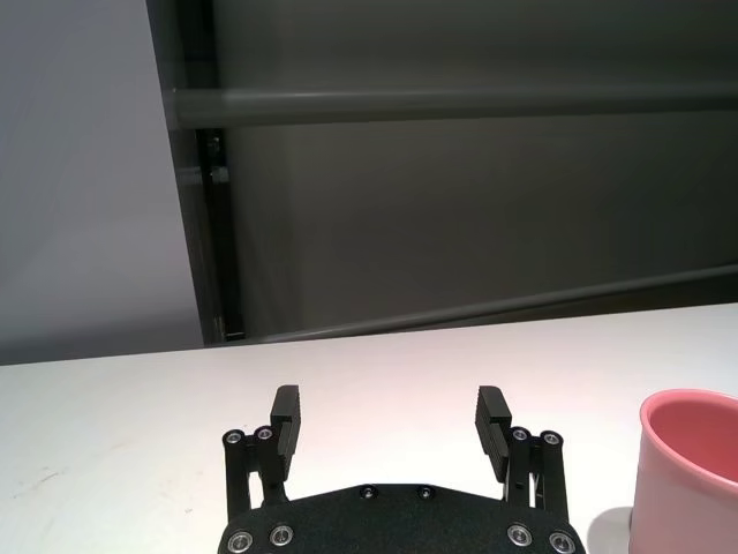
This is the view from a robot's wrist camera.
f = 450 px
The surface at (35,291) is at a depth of 43.7 cm.
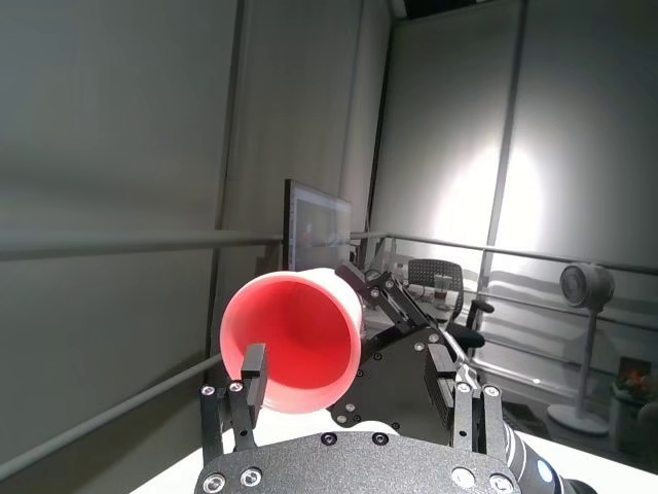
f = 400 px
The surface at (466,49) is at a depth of 281.5 cm.
